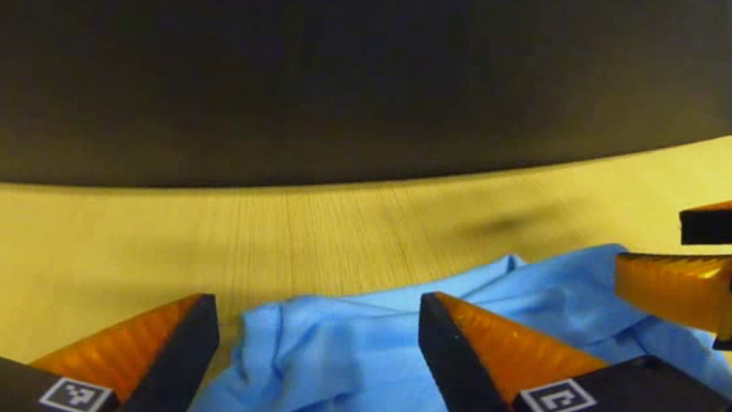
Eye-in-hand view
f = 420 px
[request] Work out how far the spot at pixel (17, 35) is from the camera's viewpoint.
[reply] About 14.2 centimeters from the camera.
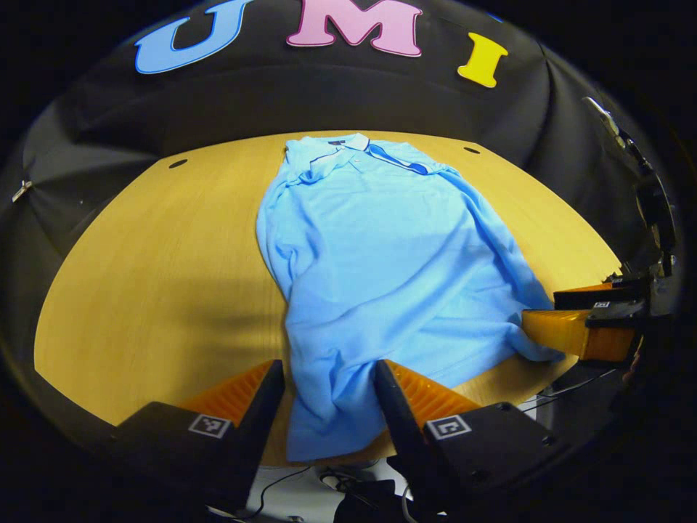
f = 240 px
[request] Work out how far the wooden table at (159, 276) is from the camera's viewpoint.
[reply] About 17.8 centimeters from the camera.
